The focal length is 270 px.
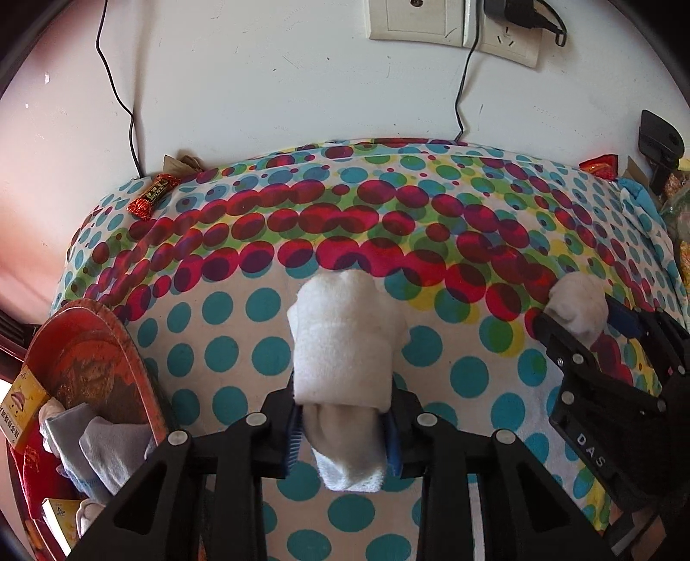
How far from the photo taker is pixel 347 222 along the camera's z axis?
0.188 m

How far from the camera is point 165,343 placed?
0.157 metres

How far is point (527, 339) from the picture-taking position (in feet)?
0.442

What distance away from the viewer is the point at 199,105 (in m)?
0.184

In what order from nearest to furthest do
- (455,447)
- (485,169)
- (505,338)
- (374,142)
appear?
(455,447) < (505,338) < (485,169) < (374,142)

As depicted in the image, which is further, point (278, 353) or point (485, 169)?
point (485, 169)

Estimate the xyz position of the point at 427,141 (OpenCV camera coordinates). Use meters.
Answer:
(0.090, -0.162, 0.229)

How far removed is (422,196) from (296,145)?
146 mm

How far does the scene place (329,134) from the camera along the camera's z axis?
23.4 cm

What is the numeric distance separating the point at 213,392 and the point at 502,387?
0.558ft

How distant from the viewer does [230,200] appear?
0.712 feet

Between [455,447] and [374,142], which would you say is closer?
[455,447]

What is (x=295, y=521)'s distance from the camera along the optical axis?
4.02 inches

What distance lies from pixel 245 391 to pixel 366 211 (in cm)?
15.0

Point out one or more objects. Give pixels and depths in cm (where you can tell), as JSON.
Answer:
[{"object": "white rolled sock", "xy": [342, 345], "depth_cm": 8.8}, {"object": "red candy wrapper", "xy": [153, 193], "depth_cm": 21.8}, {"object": "red tray", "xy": [86, 357]}]

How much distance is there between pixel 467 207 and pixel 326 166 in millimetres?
129

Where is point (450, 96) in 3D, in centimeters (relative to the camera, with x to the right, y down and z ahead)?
(10.7, -19.4, 18.4)

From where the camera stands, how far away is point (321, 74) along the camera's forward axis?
0.568 ft
